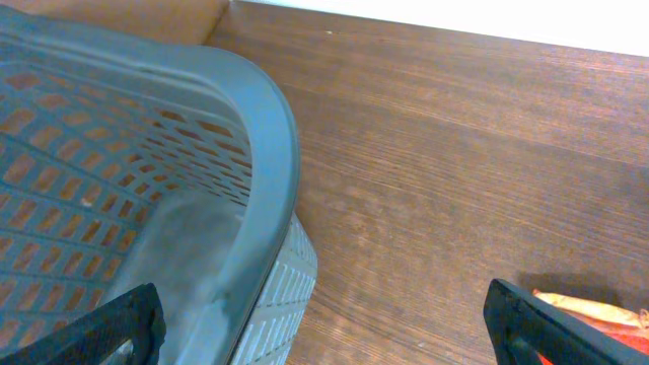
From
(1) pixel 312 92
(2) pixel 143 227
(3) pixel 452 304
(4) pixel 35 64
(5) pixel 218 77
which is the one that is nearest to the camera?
(5) pixel 218 77

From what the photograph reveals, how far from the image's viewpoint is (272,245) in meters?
0.122

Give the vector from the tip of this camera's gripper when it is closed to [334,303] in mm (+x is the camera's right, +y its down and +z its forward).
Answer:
(10, 102, 276)

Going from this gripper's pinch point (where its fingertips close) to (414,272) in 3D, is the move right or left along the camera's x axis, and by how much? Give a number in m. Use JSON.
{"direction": "right", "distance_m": 0.099}

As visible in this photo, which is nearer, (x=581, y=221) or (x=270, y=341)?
(x=270, y=341)

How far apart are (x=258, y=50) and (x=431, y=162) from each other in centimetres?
33.3

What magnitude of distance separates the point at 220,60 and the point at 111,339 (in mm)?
125

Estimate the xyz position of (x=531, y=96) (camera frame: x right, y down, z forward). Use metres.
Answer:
(0.258, -0.109, 0.410)

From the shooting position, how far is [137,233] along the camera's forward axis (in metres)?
0.412

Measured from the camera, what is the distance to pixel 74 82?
8.80 inches

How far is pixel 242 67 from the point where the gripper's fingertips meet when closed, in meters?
0.110

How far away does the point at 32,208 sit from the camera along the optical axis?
0.287 m

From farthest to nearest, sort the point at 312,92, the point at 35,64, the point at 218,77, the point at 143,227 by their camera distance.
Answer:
the point at 312,92, the point at 143,227, the point at 35,64, the point at 218,77

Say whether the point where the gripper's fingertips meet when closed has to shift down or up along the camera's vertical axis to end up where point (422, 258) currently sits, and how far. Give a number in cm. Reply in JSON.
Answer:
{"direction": "down", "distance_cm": 5.0}

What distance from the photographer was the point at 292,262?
0.235 meters

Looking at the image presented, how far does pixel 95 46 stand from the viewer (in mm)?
184

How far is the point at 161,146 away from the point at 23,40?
0.112 meters

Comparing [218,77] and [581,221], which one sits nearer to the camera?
[218,77]

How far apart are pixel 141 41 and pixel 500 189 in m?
0.372

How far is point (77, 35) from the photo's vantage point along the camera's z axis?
0.620 feet

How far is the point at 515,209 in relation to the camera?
1.203 feet

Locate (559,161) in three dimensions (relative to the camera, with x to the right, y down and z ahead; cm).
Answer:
(26.8, -2.5, 37.5)

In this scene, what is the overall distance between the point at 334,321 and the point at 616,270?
0.292 meters

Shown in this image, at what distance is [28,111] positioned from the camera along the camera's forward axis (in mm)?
253

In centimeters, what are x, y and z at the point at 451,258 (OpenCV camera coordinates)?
(13.9, 8.3, 36.3)

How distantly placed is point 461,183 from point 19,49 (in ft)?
1.339

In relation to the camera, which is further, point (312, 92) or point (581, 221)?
point (312, 92)
